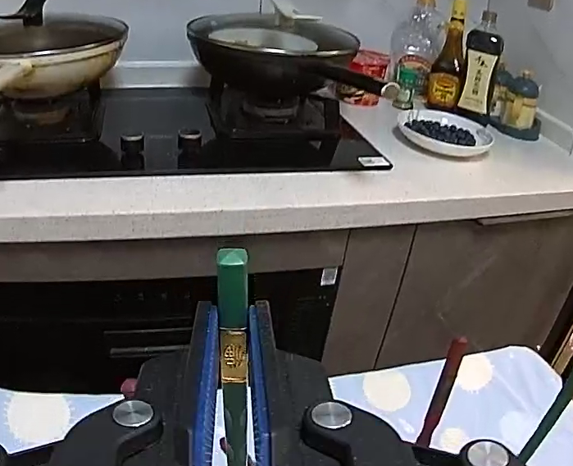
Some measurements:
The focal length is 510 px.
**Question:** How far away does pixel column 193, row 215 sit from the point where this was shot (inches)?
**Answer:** About 26.0in from the camera.

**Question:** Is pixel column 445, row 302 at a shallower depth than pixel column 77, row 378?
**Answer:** No

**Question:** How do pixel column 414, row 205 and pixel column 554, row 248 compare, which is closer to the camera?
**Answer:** Pixel column 414, row 205 is closest.

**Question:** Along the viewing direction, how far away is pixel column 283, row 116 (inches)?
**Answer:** It's 36.2in away.

